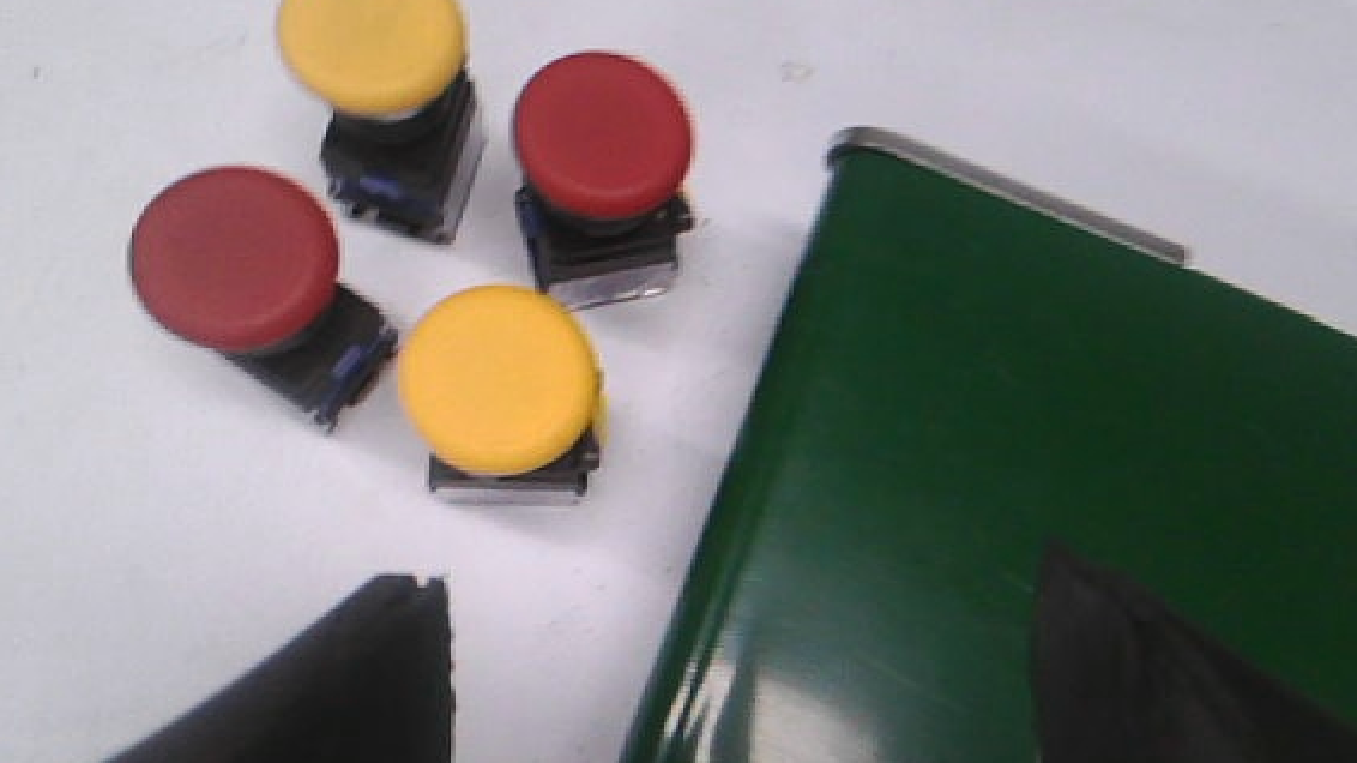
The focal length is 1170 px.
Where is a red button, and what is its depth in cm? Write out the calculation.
Position in the image: (233, 248)
Opposite edges: (233, 169), (233, 351)
Size in pixels = 351 - 169 = 182 px
Real size ~ 3.7 cm
Depth = focal length * real size / size in pixels = 1170 * 3.7 / 182 = 23.8 cm
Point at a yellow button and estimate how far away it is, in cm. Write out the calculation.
Position in the image: (372, 27)
Opposite edges: (279, 34), (463, 34)
Size in pixels = 463 - 279 = 184 px
Real size ~ 3.7 cm
Depth = focal length * real size / size in pixels = 1170 * 3.7 / 184 = 23.5 cm
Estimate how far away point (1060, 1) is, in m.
0.361
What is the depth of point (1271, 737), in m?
0.081
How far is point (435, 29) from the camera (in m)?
0.248
